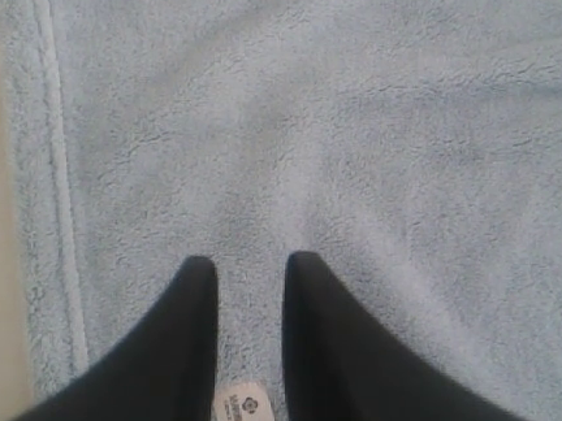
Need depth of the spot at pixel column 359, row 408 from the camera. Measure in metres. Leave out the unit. 0.069
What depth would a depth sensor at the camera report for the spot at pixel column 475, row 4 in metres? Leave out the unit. 0.294
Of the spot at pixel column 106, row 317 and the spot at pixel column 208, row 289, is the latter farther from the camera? no
